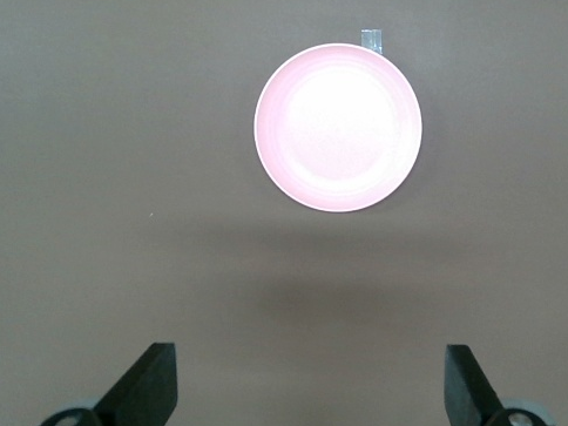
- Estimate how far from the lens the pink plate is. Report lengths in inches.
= 22
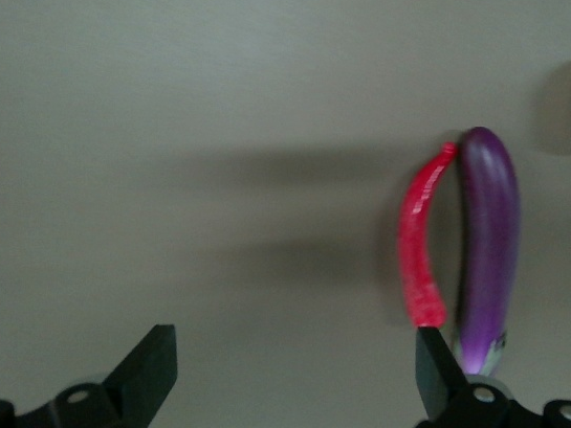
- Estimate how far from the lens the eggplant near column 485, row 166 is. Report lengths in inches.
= 12
